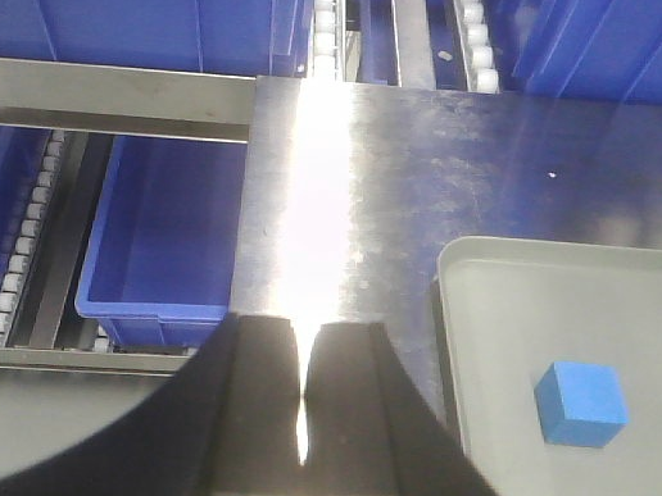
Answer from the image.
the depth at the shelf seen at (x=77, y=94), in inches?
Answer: 22.7
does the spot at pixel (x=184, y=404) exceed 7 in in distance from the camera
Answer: no
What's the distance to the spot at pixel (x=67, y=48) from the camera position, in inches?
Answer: 21.1
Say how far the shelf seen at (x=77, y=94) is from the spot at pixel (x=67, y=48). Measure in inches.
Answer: 2.0
